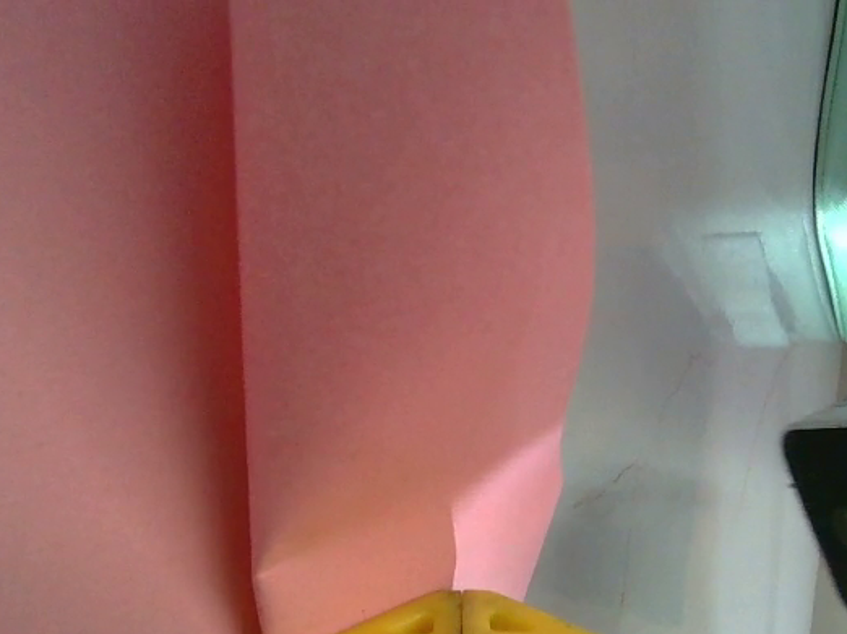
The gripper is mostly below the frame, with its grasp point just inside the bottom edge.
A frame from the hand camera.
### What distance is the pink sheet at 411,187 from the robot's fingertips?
Something like 0.062 m.

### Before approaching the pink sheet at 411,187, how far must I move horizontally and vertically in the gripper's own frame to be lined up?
It's 0.007 m left and 0.060 m up.

